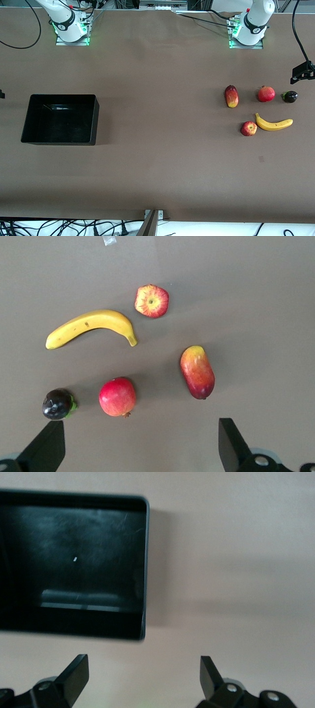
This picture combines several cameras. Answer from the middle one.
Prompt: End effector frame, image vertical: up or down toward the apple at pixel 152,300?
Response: Up

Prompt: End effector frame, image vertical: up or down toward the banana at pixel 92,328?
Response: Up

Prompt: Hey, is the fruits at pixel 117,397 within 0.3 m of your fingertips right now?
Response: No

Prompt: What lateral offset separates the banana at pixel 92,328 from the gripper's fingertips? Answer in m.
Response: 0.128 m to the left

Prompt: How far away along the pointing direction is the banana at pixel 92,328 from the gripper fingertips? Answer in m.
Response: 0.371 m

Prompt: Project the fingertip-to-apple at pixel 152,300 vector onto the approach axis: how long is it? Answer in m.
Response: 0.347 m

